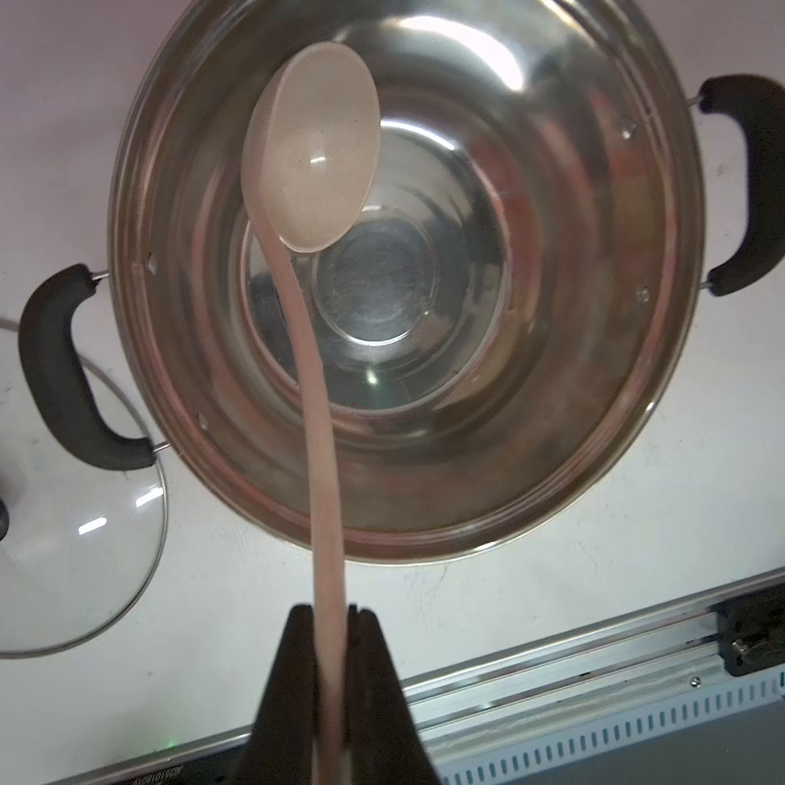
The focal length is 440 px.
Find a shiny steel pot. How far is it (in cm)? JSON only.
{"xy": [502, 298], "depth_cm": 32.1}
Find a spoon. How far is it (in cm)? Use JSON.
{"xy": [314, 135], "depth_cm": 21.8}
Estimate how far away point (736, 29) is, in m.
0.291
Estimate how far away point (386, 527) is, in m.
0.237
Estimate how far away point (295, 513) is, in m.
0.223
